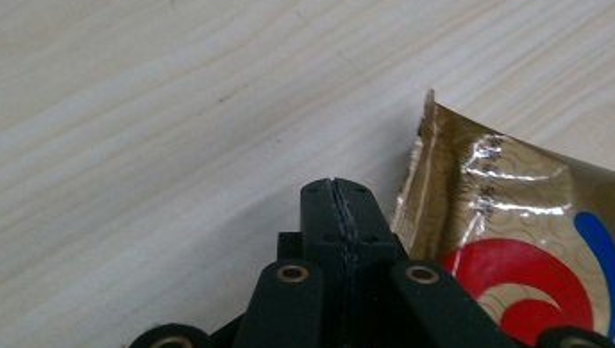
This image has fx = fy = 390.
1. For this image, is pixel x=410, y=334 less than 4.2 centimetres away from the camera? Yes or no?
no
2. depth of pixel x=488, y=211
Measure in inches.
4.6 inches
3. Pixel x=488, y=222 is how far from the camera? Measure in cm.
11.7 centimetres
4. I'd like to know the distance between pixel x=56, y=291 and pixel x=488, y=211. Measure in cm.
13.4 centimetres
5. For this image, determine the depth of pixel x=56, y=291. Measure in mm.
115 millimetres
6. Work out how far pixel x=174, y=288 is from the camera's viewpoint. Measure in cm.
11.6 centimetres
